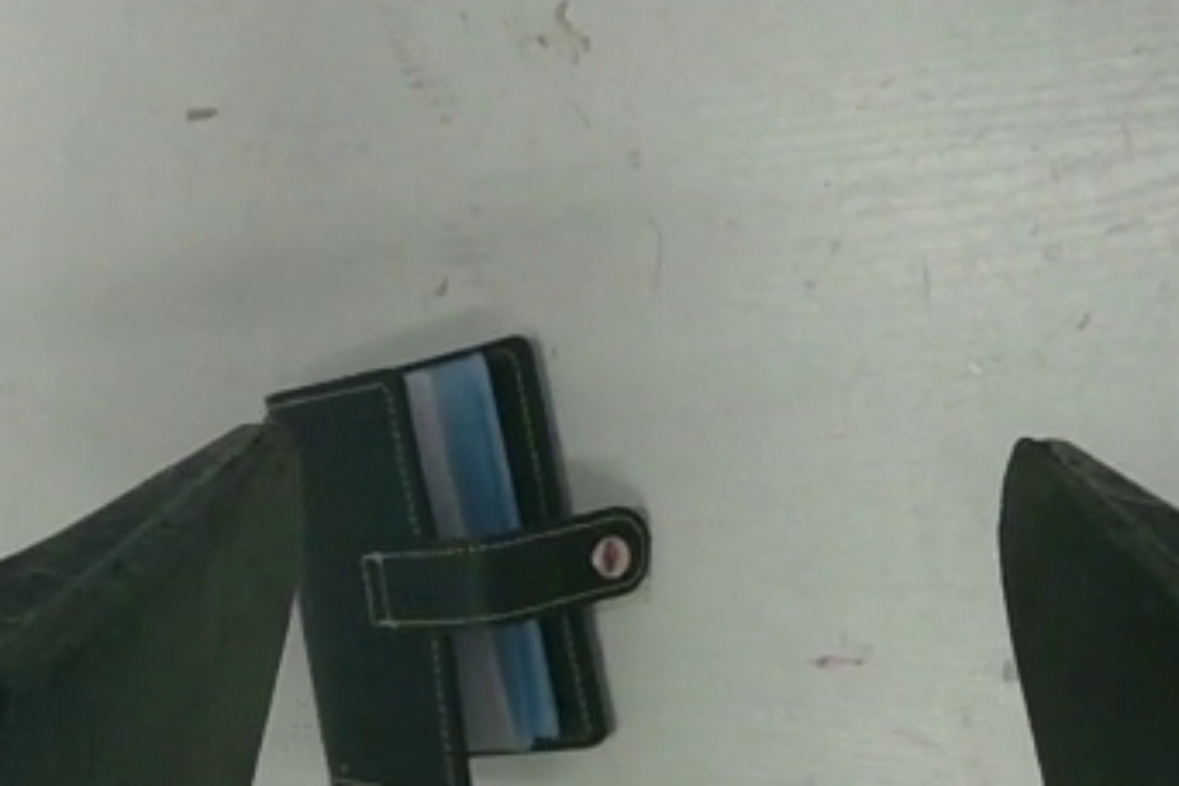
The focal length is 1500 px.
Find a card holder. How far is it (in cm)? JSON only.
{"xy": [425, 594], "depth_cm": 35.4}
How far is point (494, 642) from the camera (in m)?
0.36
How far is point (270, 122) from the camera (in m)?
0.42
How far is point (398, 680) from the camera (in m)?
0.36
